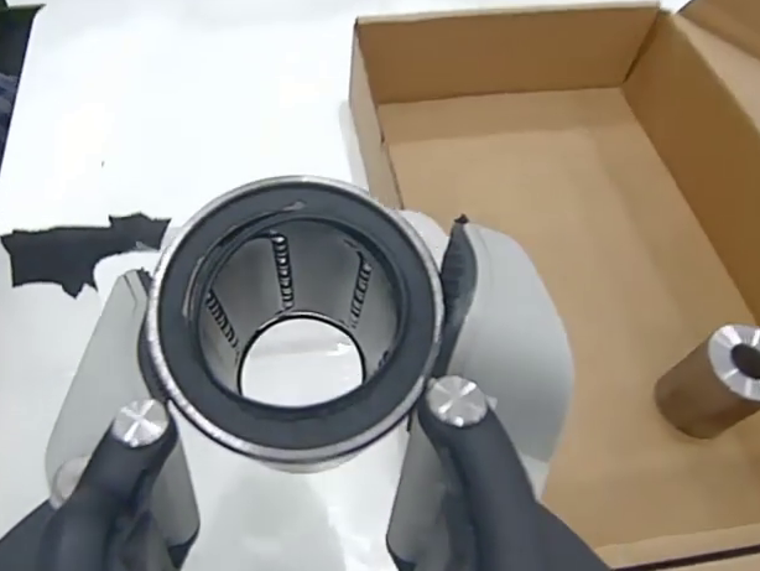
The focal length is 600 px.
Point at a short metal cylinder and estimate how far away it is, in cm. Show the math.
Location: (723, 382)
Edges: (702, 343), (744, 419)
Span in pixels = sqrt((744 - 702)**2 + (419 - 343)**2) = 87 px
Real span ~ 4.0 cm
Distance = focal length * real span / span in pixels = 600 * 4.0 / 87 = 27.6 cm
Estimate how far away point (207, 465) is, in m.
0.289
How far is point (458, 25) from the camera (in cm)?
37.8
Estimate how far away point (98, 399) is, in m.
0.098
